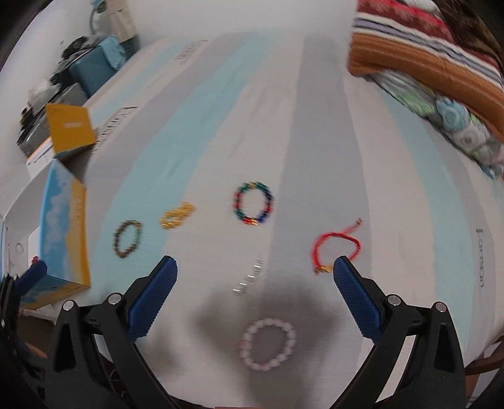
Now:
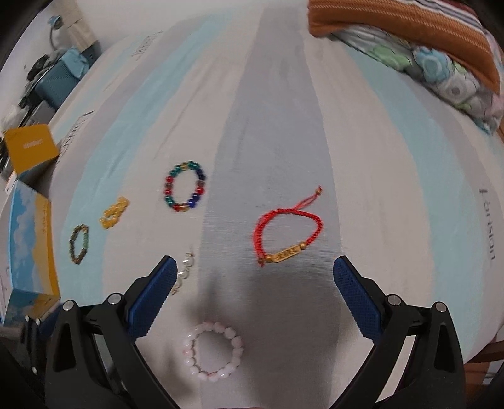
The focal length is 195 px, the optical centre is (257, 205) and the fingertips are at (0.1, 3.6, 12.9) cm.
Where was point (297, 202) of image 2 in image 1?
[344, 228]
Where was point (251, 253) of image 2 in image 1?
[309, 264]
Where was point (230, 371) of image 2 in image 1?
[280, 360]
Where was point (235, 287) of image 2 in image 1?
[295, 289]
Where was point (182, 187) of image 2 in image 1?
[251, 204]
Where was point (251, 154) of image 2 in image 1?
[310, 184]
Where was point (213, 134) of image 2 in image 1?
[276, 160]
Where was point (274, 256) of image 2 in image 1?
[326, 267]
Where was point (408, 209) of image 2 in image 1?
[420, 242]
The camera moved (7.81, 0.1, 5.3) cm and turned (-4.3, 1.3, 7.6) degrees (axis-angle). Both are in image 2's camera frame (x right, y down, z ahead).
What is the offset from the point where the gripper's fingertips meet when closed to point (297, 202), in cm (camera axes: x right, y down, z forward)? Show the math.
Same point in image 1: (344, 228)
Lens distortion: too large to triangulate
Estimated depth ≈ 21.5 cm
Right of the camera = (x - centre x) · depth / focal length = (297 - 257) · 21.5 / 195 = 4.4 cm
Down from the camera = (y - centre y) · depth / focal length = (202 - 205) · 21.5 / 195 = -0.3 cm
Offset = (right, down, depth) - fingertips = (4.4, -0.3, 21.5) - (0.1, 3.6, 12.9) = (4.3, -3.9, 8.6) cm
Would the fingertips close on that exact spot? no
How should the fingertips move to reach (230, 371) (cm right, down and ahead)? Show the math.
Same point in image 1: (280, 360)
Lens distortion: too large to triangulate
Estimated depth ≈ 14.4 cm
Right of the camera ≈ -2.8 cm
Down from the camera ≈ 17.1 cm
Offset = (right, down, depth) - fingertips = (-2.8, 17.1, 14.4) - (0.1, 3.6, 12.9) = (-2.9, 13.5, 1.5) cm
Would the fingertips close on that exact spot? no
